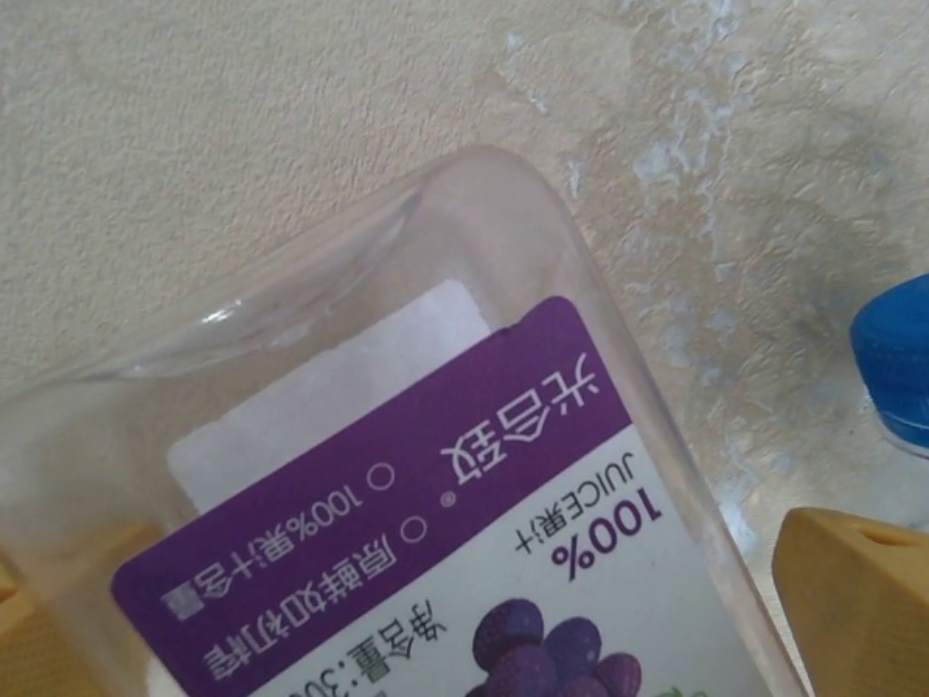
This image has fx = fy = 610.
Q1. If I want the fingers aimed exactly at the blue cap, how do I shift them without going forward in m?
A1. 0.067 meters right; 0.030 meters up

